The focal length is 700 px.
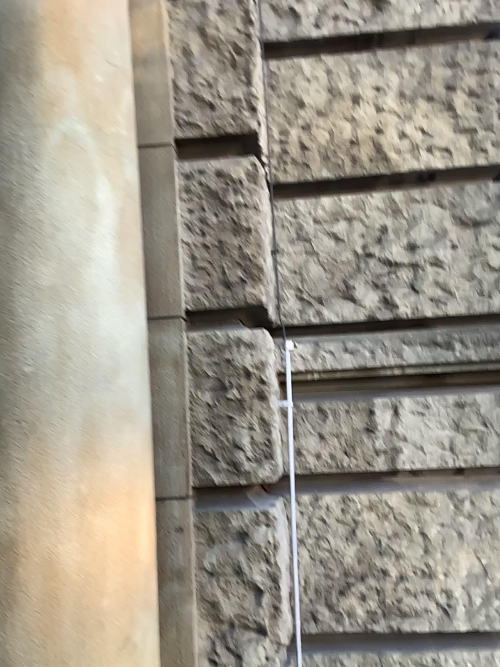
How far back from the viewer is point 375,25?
2526 mm

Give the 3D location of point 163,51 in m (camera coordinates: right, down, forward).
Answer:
(-0.26, -0.83, 2.12)

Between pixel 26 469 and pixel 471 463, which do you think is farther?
pixel 471 463

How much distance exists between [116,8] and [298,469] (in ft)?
4.81

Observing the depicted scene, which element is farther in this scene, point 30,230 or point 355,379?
point 355,379

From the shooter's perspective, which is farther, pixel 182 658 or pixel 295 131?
pixel 295 131

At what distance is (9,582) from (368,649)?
1.37 m

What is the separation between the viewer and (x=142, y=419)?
1.48m

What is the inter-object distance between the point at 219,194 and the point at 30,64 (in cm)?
71

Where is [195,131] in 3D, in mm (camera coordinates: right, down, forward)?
(-160, -598, 2111)

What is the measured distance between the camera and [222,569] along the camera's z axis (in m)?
1.91

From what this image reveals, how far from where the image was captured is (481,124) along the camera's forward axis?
2.44 meters

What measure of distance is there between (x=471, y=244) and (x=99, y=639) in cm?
172

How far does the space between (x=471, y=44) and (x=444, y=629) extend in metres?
1.96

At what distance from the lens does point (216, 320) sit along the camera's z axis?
6.64 ft

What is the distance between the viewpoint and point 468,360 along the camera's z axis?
2288mm

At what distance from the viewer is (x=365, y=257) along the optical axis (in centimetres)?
242

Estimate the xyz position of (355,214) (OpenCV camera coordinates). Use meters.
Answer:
(0.36, -0.41, 2.45)

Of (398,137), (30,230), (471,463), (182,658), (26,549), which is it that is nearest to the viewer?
(26,549)

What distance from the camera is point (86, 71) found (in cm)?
152

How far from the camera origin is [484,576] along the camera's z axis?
2218 millimetres

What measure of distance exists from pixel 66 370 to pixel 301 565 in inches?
48.9

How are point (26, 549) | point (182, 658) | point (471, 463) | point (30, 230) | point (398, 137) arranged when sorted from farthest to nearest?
point (398, 137), point (471, 463), point (182, 658), point (30, 230), point (26, 549)
